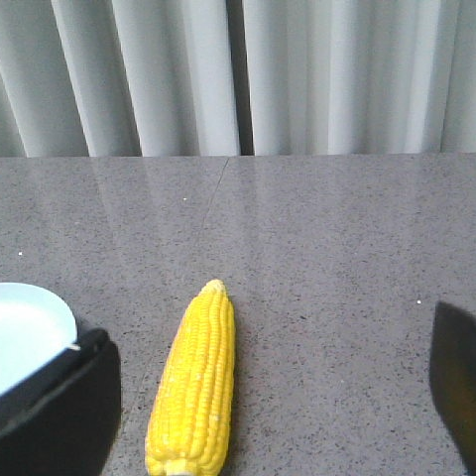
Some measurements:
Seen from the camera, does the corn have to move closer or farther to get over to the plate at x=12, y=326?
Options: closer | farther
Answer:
farther
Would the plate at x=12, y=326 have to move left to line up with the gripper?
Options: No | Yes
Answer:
No
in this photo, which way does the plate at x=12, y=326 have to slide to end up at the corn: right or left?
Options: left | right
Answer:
right
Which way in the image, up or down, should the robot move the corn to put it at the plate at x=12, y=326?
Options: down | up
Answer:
up
